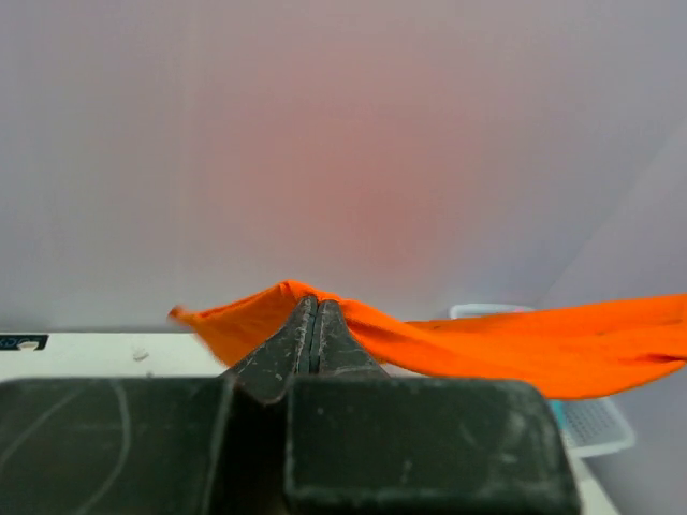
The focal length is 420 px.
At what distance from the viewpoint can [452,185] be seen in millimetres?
708

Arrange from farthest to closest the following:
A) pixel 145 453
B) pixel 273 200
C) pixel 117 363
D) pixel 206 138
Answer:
1. pixel 117 363
2. pixel 273 200
3. pixel 206 138
4. pixel 145 453

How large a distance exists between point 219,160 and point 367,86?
22.7 cm

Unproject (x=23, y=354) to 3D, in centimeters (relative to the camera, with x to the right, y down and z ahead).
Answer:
(-51.3, 15.3, 68.5)

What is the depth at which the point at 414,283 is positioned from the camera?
2.825 ft

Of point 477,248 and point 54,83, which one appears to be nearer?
point 54,83

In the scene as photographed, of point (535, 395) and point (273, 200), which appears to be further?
point (273, 200)

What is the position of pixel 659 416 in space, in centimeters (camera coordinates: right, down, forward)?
(57.9, 27.7, 74.4)

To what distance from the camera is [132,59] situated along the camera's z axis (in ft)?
1.57

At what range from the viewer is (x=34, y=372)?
2.197ft

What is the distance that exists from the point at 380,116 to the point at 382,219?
0.19 metres

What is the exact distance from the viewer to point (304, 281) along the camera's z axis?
0.79 metres

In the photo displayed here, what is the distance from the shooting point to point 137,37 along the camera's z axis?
0.46 metres

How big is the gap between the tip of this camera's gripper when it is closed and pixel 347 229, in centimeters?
57.9

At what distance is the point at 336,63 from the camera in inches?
21.03

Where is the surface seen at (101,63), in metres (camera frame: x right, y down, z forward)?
(-0.266, -0.225, 0.474)

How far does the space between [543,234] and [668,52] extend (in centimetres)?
34.8

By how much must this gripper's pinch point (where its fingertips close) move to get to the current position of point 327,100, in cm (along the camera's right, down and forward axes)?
(-0.5, -23.3, 41.4)

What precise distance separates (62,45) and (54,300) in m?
0.42

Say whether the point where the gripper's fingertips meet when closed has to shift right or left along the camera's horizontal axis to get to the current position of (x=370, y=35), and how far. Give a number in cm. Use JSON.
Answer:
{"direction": "right", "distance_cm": 5.0}

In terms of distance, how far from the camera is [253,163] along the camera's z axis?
60.1 cm

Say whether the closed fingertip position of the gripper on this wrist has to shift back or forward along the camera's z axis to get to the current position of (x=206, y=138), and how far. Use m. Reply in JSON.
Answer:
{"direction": "forward", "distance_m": 0.411}

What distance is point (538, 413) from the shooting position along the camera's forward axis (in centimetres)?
3.3

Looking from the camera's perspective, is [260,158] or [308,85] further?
[260,158]

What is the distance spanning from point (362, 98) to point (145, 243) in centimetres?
39.2

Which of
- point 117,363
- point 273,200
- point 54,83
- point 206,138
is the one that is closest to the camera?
point 54,83

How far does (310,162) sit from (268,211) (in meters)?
0.10
